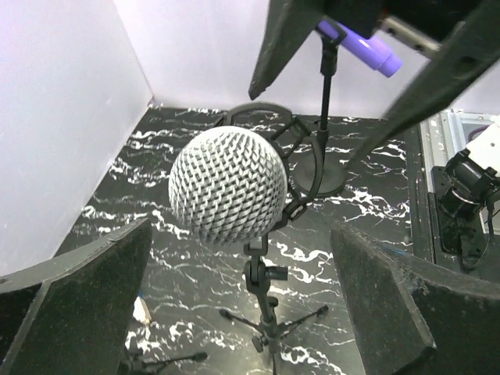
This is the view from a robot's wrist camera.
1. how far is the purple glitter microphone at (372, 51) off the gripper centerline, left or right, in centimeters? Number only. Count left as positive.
-16.5
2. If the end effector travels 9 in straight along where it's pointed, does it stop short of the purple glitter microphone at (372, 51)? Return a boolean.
true
